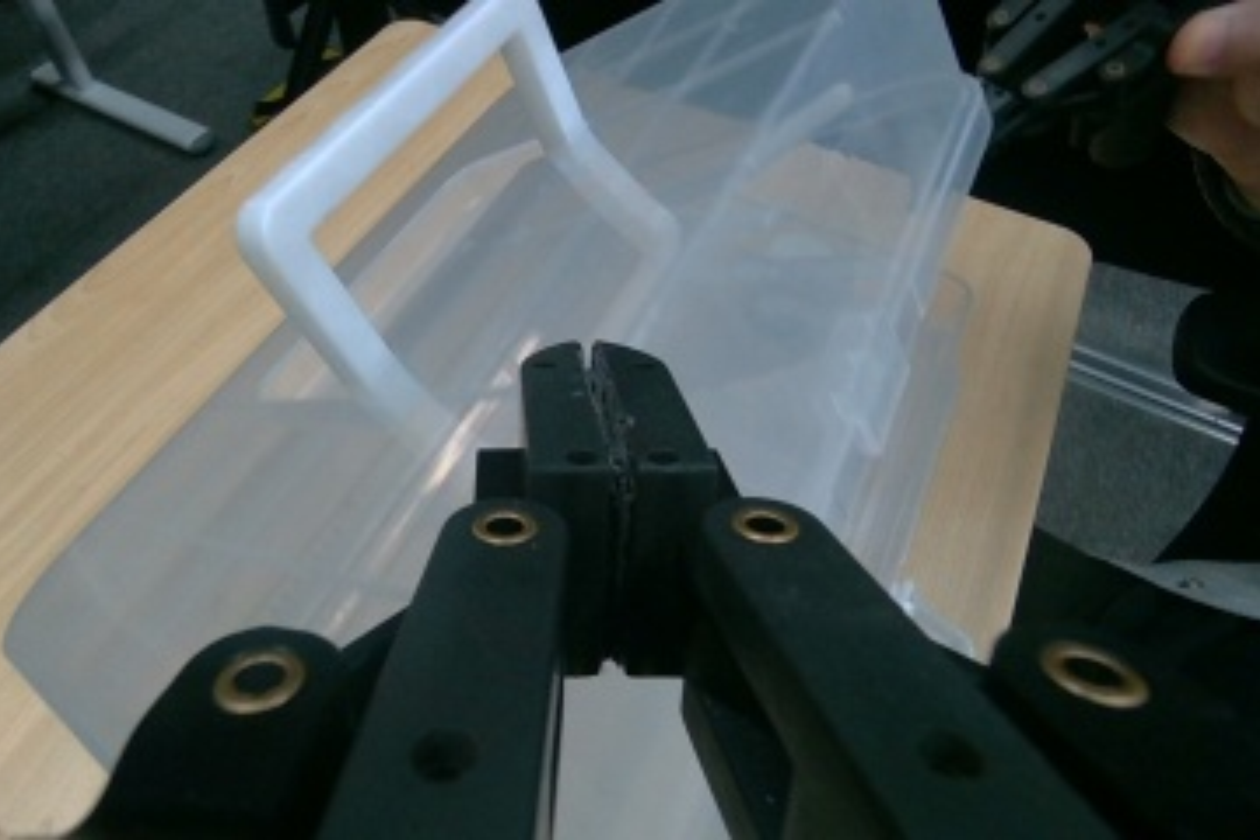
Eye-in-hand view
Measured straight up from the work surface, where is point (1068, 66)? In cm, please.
21.6 centimeters.
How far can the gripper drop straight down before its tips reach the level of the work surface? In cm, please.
28.8 centimeters.
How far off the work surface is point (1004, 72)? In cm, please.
20.8 centimeters.
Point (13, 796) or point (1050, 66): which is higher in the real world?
Point (1050, 66).
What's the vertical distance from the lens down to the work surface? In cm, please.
37.6 centimeters.
